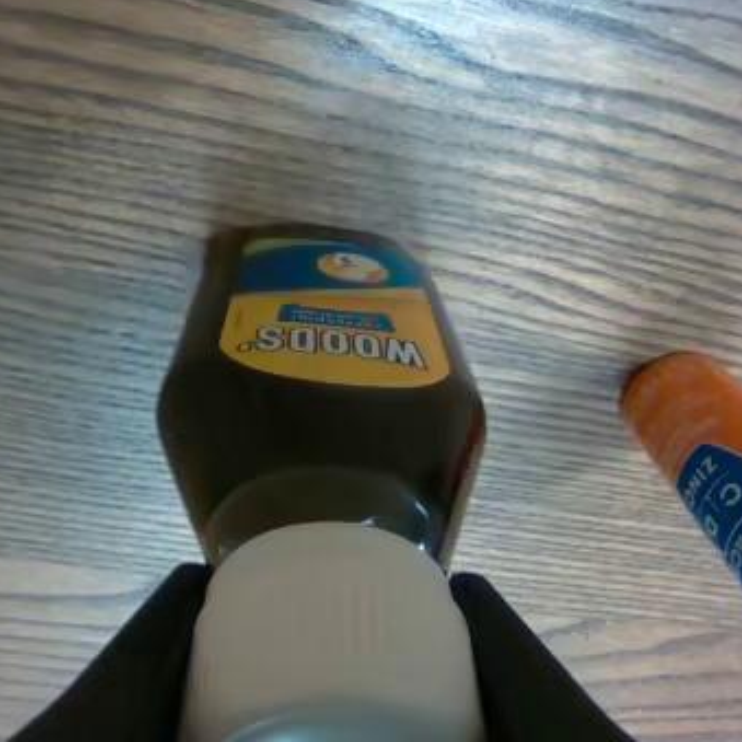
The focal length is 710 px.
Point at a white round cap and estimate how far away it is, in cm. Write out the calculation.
Position in the image: (333, 644)
Endpoints: (195, 632), (467, 632)
Apparent span = 467 - 195 = 272 px
Actual span ≈ 2.8 cm
Depth = focal length × actual span / apparent span = 710 × 2.8 / 272 = 7.3 cm
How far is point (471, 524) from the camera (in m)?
0.20
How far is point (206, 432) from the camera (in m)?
0.10
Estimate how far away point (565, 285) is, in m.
0.17
